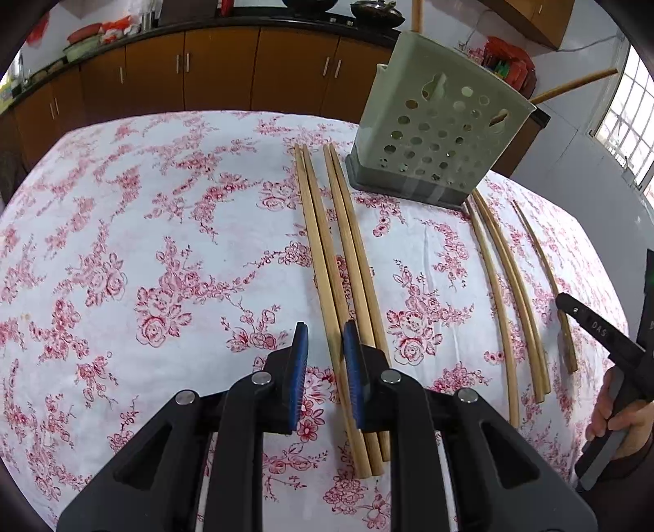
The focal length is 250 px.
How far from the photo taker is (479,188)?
0.937 feet

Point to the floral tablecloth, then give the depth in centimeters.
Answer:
(143, 245), 13.4 centimeters

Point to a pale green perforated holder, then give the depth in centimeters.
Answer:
[433, 135], 16.5 centimeters

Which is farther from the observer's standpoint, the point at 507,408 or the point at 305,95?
the point at 305,95

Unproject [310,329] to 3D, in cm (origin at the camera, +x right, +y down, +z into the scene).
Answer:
(-0.8, 3.4, 13.1)

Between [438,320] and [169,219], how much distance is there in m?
0.195

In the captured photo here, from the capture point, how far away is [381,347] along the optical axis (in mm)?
131

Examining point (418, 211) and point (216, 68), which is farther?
point (216, 68)

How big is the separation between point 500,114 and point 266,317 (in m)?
0.226

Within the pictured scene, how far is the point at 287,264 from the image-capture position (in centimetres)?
15.1

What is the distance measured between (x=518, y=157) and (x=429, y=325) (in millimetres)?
2007

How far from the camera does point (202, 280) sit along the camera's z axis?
0.433 feet

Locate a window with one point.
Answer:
[630,118]

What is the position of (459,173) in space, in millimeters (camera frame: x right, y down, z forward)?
(122, -84, 197)

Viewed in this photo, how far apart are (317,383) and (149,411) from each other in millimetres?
88

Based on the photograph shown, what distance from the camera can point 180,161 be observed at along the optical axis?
7.26 inches

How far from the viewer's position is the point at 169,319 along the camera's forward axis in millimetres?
114

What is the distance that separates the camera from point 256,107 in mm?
1085

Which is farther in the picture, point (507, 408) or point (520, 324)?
point (520, 324)

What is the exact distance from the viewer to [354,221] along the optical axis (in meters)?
0.180
